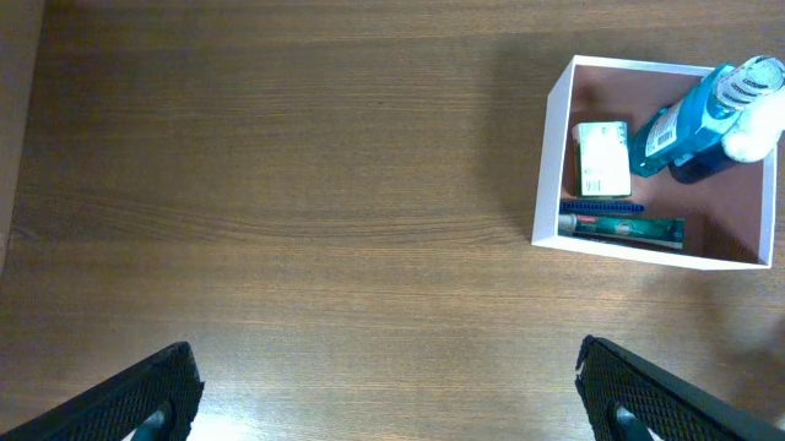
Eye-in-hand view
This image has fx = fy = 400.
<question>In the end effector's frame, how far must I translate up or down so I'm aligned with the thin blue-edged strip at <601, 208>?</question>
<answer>119 mm down.</answer>
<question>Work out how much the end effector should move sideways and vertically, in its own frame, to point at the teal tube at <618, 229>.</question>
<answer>251 mm to the right, 133 mm down.</answer>
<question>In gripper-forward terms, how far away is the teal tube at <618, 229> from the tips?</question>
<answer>326 mm.</answer>
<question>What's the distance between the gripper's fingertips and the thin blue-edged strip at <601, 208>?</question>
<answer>443 mm.</answer>
